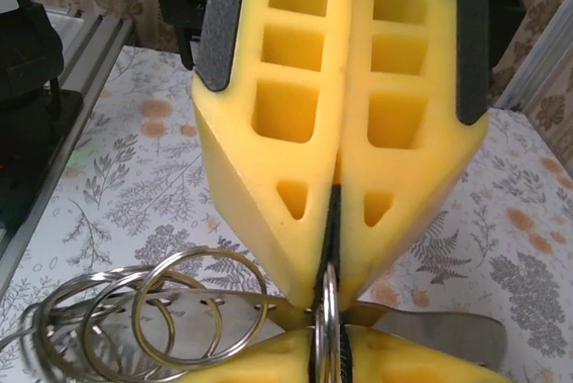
* **the flat silver blade @ (x=445, y=331) horizontal offset from tool tip (meters; positive means right):** +0.115
* **gripper advance to level with the flat silver blade @ (x=445, y=331) (meters):** 0.215
